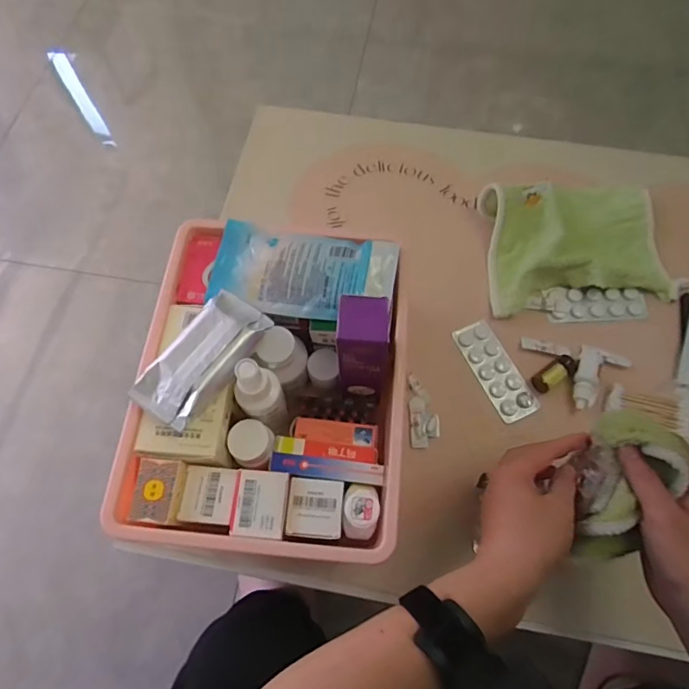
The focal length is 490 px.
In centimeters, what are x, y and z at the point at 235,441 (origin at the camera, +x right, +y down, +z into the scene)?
(-9.8, 8.7, 43.8)

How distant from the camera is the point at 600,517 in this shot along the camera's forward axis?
35.6 cm

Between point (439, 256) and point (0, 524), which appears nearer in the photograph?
point (439, 256)

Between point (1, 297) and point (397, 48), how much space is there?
1140mm

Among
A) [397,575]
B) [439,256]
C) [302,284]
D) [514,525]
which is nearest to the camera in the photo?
[514,525]

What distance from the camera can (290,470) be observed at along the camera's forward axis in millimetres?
424

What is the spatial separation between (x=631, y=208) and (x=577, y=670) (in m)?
0.646

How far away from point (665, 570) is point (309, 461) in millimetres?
274

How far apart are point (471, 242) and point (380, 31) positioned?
1.035 meters

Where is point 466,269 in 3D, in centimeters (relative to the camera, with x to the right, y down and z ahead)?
(15.1, -9.3, 60.4)

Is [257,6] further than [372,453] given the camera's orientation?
Yes

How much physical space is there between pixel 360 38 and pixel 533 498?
136.6 cm

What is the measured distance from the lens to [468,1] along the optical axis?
54.97 inches

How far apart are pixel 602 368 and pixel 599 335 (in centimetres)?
4.2

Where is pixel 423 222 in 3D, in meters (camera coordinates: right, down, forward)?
(0.104, -0.160, 0.638)

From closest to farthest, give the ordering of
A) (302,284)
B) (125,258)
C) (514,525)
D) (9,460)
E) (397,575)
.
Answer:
(514,525) < (302,284) < (397,575) < (9,460) < (125,258)

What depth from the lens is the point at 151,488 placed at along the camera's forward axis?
0.400 metres

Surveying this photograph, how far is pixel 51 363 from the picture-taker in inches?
36.30

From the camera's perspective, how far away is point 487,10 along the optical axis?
4.456 ft

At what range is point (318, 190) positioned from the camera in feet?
2.162

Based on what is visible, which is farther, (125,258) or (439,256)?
(125,258)

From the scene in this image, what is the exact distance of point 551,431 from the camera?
20.16 inches

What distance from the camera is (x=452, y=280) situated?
602 millimetres
